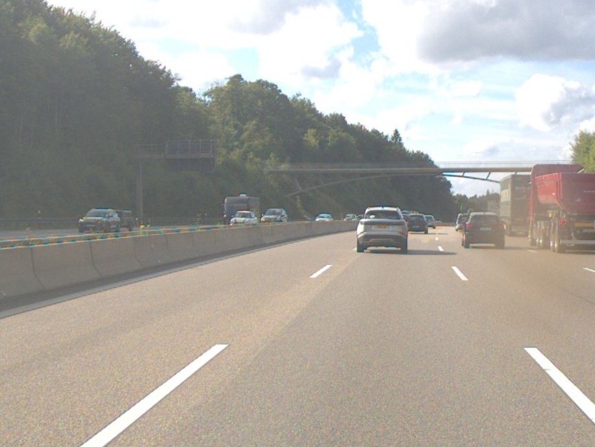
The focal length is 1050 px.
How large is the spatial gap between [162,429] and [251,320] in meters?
7.13

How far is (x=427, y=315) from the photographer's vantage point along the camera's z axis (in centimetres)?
1546

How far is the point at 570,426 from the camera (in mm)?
7474

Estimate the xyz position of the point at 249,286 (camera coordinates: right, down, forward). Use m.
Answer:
(-0.96, 1.20, 21.29)

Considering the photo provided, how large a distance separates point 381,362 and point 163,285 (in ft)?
36.6

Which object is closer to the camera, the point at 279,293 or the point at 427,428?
the point at 427,428

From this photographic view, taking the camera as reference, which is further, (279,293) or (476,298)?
(279,293)

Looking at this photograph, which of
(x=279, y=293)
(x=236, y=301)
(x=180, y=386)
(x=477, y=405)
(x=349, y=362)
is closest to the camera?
(x=477, y=405)

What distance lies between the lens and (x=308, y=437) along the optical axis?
7.28m

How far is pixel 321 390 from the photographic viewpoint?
29.7ft

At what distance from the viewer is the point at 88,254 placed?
72.9ft

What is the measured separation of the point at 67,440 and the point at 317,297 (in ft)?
38.4

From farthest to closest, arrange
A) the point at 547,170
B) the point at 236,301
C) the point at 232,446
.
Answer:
the point at 547,170 → the point at 236,301 → the point at 232,446

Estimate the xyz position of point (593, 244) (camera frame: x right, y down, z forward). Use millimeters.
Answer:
(12402, 852, 43088)

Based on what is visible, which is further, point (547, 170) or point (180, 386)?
point (547, 170)

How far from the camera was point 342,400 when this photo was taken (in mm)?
8640

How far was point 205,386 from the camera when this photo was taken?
9.29 metres

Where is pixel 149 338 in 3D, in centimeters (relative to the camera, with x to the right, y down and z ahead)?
(-175, 130, 1280)

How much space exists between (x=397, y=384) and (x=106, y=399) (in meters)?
2.48

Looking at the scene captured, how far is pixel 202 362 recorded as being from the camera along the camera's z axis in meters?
10.8

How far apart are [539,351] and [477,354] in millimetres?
709

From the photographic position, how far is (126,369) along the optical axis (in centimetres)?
1030

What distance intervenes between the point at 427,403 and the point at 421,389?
2.33 feet
